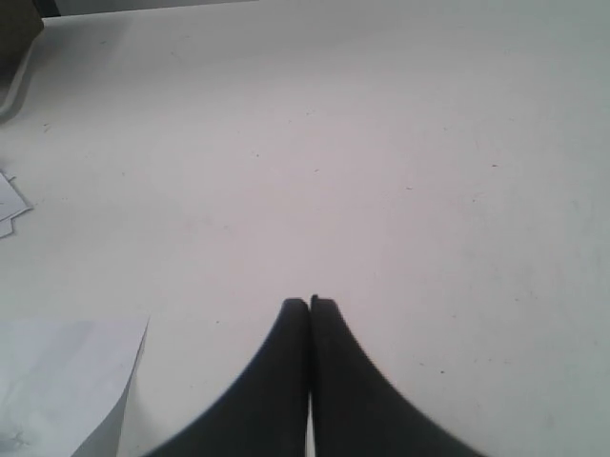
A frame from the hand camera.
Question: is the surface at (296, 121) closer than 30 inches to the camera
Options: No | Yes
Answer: Yes

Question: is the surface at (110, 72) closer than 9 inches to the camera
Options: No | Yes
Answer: No

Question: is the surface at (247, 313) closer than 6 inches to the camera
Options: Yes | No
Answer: No

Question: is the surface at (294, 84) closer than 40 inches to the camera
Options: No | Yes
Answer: Yes

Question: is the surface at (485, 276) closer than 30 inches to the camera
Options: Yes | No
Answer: Yes

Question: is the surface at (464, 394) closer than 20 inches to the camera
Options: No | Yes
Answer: Yes

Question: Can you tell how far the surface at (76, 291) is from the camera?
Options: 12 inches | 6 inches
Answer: 12 inches

